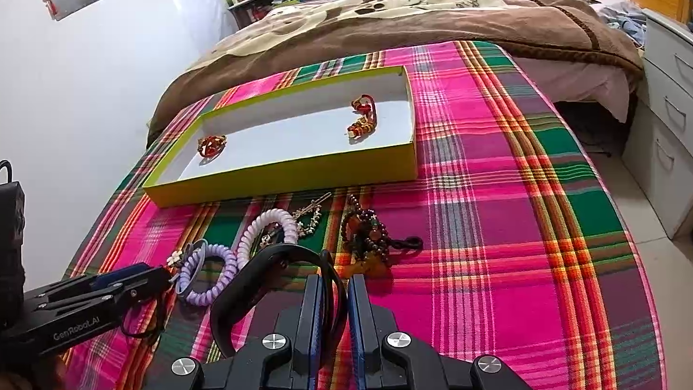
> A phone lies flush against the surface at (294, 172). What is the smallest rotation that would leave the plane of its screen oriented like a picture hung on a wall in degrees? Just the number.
3
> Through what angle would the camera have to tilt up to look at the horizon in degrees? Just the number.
42
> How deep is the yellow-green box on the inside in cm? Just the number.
3.2
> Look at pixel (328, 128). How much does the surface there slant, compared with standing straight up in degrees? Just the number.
88
